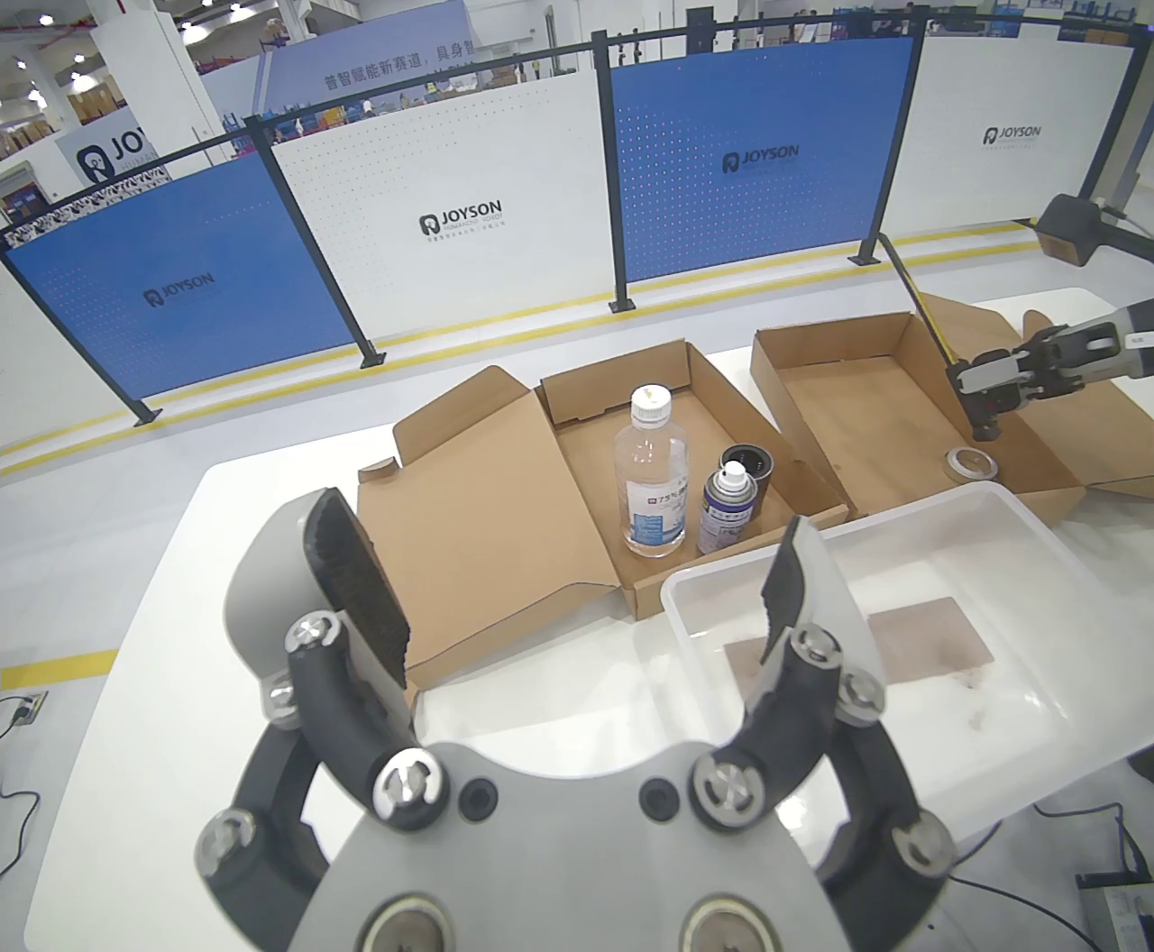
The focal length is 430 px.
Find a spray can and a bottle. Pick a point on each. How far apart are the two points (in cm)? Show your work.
Spray can: pixel (731, 490), depth ≈ 36.2 cm
Bottle: pixel (651, 451), depth ≈ 34.9 cm
Gap in the image plane ≈ 7.7 cm
Depth gap = 36.2 − 34.9 = 1.3 cm
Straight-line distance = √(gap in the image plane² + depth gap²) = √(7.7² + 1.3²) = 7.8 cm
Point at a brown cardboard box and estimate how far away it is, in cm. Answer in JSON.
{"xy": [494, 526], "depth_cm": 45.2}
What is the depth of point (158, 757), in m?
0.382
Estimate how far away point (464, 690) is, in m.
0.390
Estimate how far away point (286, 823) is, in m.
0.069
